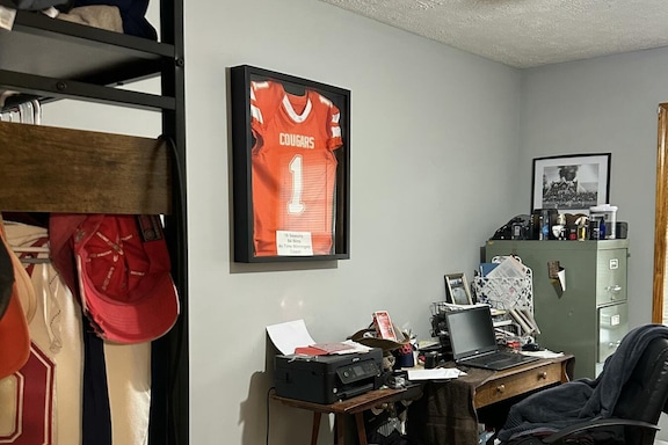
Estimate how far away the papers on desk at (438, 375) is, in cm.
323.6
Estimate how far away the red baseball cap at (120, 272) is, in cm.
128.8
